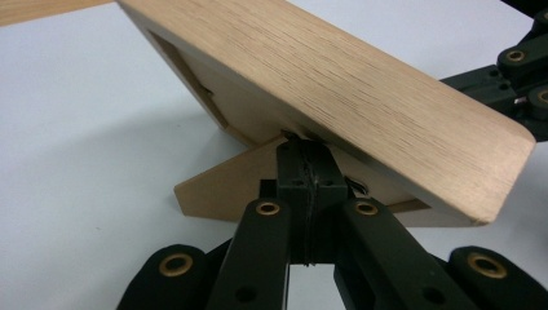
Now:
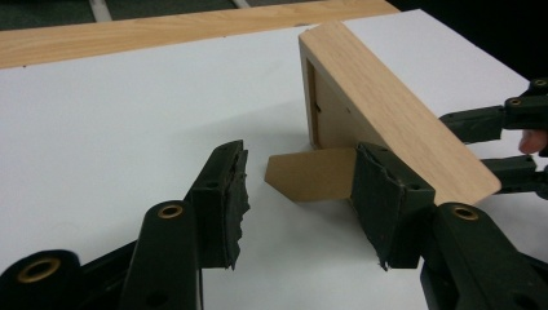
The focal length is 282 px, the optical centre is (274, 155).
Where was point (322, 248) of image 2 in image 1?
hidden
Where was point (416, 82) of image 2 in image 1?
[389, 25]
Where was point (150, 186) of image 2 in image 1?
[45, 194]
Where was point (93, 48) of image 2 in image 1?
out of view
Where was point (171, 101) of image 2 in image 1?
[78, 81]
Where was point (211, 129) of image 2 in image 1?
[130, 111]
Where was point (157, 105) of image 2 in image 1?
[58, 88]
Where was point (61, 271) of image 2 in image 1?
on the gripper
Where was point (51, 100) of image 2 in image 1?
out of view
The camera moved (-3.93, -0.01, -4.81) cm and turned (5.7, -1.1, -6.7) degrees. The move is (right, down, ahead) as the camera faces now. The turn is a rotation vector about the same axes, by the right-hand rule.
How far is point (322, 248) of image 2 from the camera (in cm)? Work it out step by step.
In image 1: hidden, so can't triangulate
Depth: about 20.4 cm
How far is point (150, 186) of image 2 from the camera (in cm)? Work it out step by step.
In image 1: (45, 194)
Lens distortion: small
With the camera's turn undone = (45, 194) rotated by (-5.7, 1.1, 6.7) degrees = (46, 195)
Shift in x = 46 - 150 = -104 px
Pixels from centre = 46 - 274 = -228 px
Depth = (focal length * move right - pixels from centre * move ahead) / shift = (282 * (-3.93) - (-228) * (-4.81)) / (-104) = (-1108.26 - 1096.68) / (-104) = -2204.94 / (-104) = 21.2 cm
